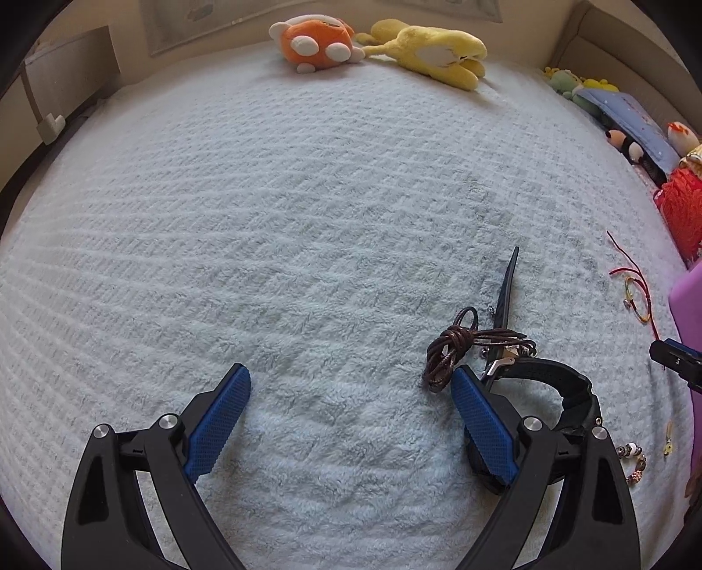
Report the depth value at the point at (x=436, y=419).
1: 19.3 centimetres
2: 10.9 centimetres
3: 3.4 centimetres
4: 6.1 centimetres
2
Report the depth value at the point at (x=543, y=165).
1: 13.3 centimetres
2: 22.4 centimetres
2
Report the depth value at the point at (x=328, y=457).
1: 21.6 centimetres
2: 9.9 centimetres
2
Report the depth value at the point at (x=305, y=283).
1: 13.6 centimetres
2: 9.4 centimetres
1
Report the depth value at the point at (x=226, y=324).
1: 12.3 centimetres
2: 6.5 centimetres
1
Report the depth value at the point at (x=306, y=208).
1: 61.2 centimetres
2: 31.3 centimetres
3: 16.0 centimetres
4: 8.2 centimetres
3
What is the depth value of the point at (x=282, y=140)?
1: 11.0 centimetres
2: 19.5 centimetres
2
